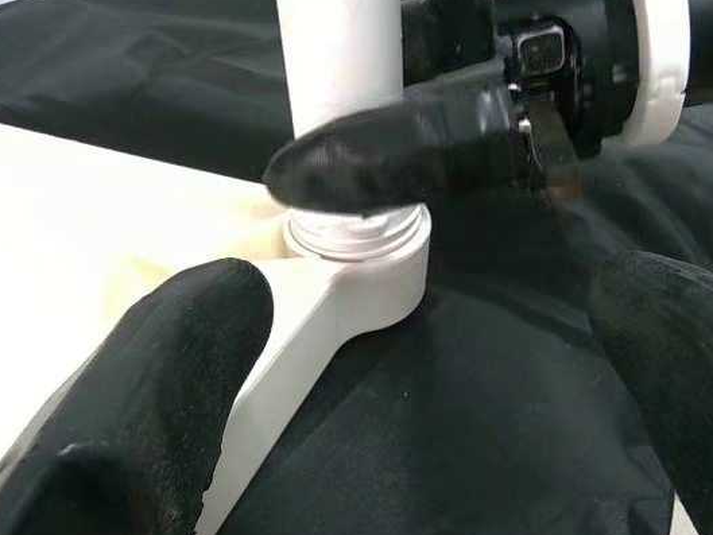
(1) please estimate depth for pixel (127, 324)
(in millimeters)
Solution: 73mm from the camera.
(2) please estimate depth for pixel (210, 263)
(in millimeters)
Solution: 94mm from the camera.
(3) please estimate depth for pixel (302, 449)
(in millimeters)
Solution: 167mm from the camera.
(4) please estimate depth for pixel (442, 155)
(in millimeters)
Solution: 126mm from the camera.
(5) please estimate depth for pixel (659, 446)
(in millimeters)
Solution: 77mm from the camera.
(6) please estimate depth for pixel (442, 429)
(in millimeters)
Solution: 167mm from the camera.
